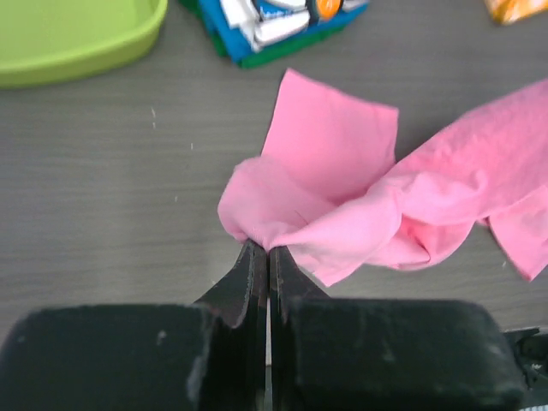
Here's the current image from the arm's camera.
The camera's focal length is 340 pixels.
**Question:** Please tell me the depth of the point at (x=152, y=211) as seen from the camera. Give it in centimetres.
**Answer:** Depth: 42.2 cm.

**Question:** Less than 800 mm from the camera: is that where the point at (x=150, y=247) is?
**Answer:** Yes

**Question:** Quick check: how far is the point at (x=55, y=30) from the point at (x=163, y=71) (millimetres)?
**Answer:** I get 143 mm.

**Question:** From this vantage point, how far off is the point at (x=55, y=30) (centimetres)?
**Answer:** Approximately 42.8 cm.

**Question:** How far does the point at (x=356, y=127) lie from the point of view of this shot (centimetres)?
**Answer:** Approximately 48.7 cm.

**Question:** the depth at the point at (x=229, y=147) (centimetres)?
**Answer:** Estimated at 45.1 cm.

